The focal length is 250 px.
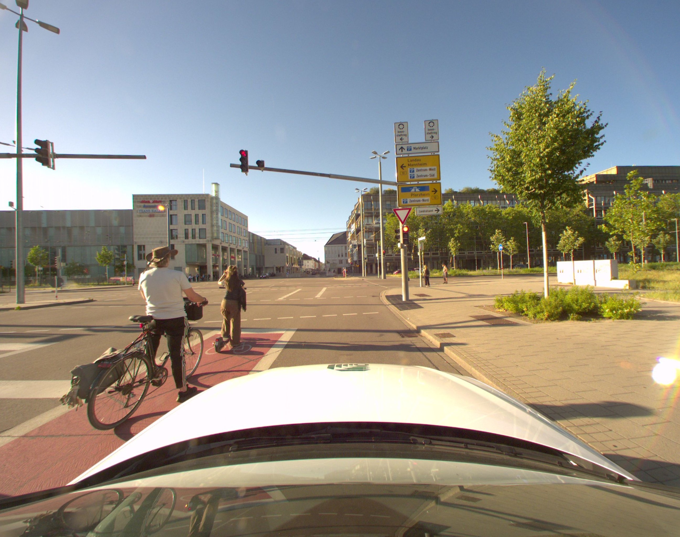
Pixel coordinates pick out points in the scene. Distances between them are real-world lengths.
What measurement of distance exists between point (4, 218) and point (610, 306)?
9963 centimetres

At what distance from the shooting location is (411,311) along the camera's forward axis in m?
8.49

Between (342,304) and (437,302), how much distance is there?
3818 mm

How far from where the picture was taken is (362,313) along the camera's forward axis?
842cm

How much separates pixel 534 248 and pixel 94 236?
111 metres

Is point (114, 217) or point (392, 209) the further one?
point (114, 217)

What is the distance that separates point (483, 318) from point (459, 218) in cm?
5737

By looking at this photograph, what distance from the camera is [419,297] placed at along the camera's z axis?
464 inches

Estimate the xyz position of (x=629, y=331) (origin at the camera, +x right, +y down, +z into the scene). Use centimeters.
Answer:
(542, 121, 485)

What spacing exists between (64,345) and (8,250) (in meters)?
88.6

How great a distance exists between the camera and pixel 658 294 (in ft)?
26.9

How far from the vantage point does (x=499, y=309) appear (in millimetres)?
7785

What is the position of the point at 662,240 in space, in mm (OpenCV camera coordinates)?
(57721, -4693, 46234)

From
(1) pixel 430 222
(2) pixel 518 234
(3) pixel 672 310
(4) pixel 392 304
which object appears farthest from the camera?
(1) pixel 430 222

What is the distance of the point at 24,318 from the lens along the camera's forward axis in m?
8.38

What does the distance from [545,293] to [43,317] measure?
1614cm

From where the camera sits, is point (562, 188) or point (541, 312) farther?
point (562, 188)

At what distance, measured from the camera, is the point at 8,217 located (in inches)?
2299

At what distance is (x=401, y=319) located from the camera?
291 inches

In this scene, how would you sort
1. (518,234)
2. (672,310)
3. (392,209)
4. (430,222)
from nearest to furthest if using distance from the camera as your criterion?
1. (672,310)
2. (392,209)
3. (518,234)
4. (430,222)

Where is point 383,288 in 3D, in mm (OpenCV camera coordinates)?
(2779, 1498, 18217)

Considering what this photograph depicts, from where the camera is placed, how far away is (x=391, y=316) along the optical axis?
7915 mm

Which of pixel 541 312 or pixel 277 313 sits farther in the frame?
pixel 277 313
